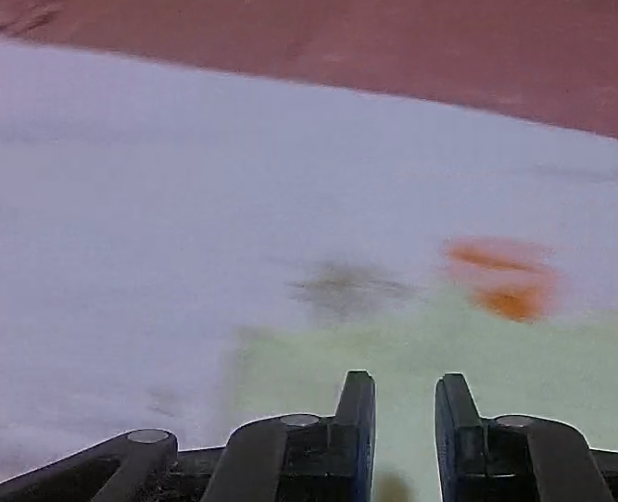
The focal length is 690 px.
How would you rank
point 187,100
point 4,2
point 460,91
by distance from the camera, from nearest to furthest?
1. point 187,100
2. point 460,91
3. point 4,2

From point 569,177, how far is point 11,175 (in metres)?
0.274

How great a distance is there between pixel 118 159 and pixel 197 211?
0.057 m

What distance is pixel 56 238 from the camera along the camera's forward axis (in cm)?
27.2

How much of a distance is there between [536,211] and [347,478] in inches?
9.51

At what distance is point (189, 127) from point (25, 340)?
0.508ft

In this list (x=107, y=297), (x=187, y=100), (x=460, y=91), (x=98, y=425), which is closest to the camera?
(x=98, y=425)

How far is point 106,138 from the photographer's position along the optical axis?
0.332 metres

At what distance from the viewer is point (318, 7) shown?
1422 millimetres

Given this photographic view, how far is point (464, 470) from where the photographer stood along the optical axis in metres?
0.097

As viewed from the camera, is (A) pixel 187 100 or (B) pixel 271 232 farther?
(A) pixel 187 100

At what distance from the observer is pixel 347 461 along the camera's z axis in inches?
3.80

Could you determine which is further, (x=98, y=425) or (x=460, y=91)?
(x=460, y=91)

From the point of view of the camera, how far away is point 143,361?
228 mm

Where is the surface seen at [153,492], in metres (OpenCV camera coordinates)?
(-0.021, 0.031, 0.085)

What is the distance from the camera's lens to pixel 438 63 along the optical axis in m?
1.130

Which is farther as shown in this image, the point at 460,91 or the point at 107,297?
the point at 460,91

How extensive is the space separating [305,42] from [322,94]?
0.889 m

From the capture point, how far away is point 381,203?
0.998 feet

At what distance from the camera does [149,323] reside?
241 mm

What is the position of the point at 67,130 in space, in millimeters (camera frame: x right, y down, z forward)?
(-125, -60, 336)

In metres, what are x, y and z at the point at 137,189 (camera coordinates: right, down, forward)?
(-0.077, -0.027, 0.302)

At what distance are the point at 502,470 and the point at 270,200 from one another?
0.219 metres
